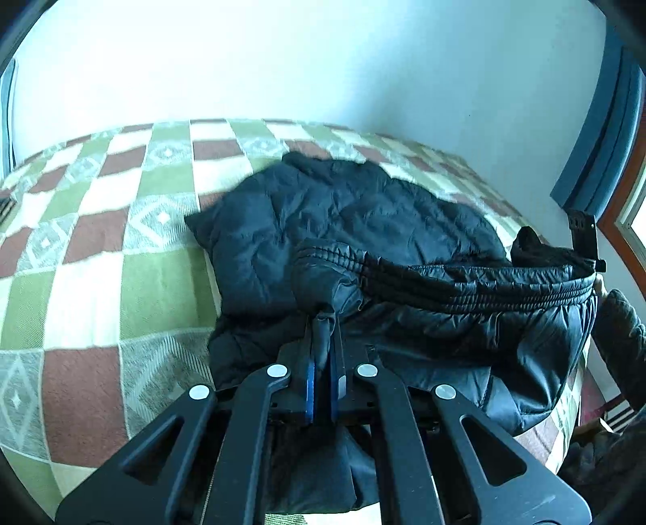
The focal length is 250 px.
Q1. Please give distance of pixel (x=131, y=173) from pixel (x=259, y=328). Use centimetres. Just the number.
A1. 37.3

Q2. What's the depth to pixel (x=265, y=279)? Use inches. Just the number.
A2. 8.2

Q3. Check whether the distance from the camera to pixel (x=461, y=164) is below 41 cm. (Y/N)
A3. N

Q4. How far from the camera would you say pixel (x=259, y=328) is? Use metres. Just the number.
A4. 0.187

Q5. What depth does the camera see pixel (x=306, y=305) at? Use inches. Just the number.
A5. 5.2

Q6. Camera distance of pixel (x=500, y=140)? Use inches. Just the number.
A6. 33.1

